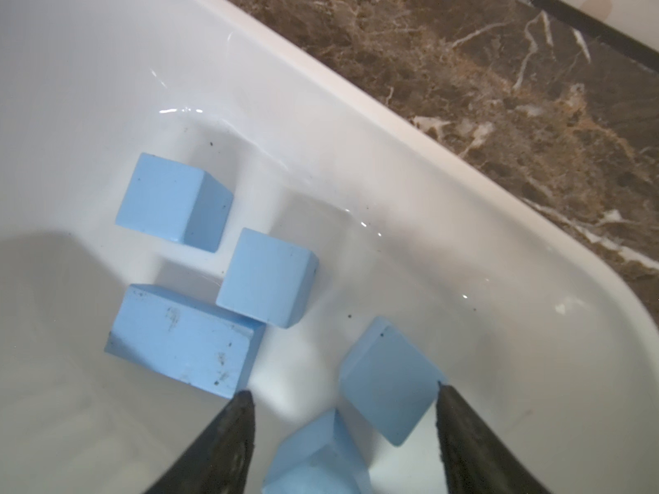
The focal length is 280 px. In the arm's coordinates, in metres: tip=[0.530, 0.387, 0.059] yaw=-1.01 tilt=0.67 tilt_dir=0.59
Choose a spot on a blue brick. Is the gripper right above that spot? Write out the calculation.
Blue brick: at (317, 464)
Spot straight below the gripper: (346, 394)
Error right in the picture ≈ -0.010 m
Error up in the picture ≈ -0.021 m
Picture right, in the arm's axes = (cos(yaw), sin(yaw)) = (cos(-1.01), sin(-1.01)) = (0.532, -0.847)
Picture up, in the arm's axes = (-sin(yaw), cos(yaw)) = (0.847, 0.532)
Move = error right * picture right + error up * picture up = -0.010 * (0.532, -0.847) + (-0.021) * (0.847, 0.532) = (-0.023, -0.003) m
Goal = tip + move = (0.530, 0.387) + (-0.023, -0.003) = (0.507, 0.384) m
Length of the move = sqrt((-0.023)^2 + (-0.003)^2) = 0.023 m
Lined up (within 0.02 m)? 0.023 >= 0.02, so no
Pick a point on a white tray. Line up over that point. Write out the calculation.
White tray: at (86, 83)
Spot straight below the gripper: (346, 394)
Error right in the picture ≈ -0.122 m
Error up in the picture ≈ 0.124 m
Picture right, in the arm's axes = (cos(yaw), sin(yaw)) = (cos(-1.01), sin(-1.01)) = (0.532, -0.847)
Picture up, in the arm's axes = (-sin(yaw), cos(yaw)) = (0.847, 0.532)
Move = error right * picture right + error up * picture up = -0.122 * (0.532, -0.847) + 0.124 * (0.847, 0.532) = (0.040, 0.169) m
Goal = tip + move = (0.530, 0.387) + (0.040, 0.169) = (0.570, 0.556) m
Length of the move = sqrt(0.040^2 + 0.169^2) = 0.174 m
Lined up before the move (within 0.02 m)? 0.174 >= 0.02, so no
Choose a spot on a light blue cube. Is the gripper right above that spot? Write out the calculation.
Light blue cube: at (177, 203)
Spot straight below the gripper: (346, 394)
Error right in the picture ≈ -0.069 m
Error up in the picture ≈ 0.068 m
Picture right, in the arm's axes = (cos(yaw), sin(yaw)) = (cos(-1.01), sin(-1.01)) = (0.532, -0.847)
Picture up, in the arm's axes = (-sin(yaw), cos(yaw)) = (0.847, 0.532)
Move = error right * picture right + error up * picture up = -0.069 * (0.532, -0.847) + 0.068 * (0.847, 0.532) = (0.021, 0.095) m
Goal = tip + move = (0.530, 0.387) + (0.021, 0.095) = (0.551, 0.482) m
Length of the move = sqrt(0.021^2 + 0.095^2) = 0.097 m
Lined up (within 0.02 m)? 0.097 >= 0.02, so no
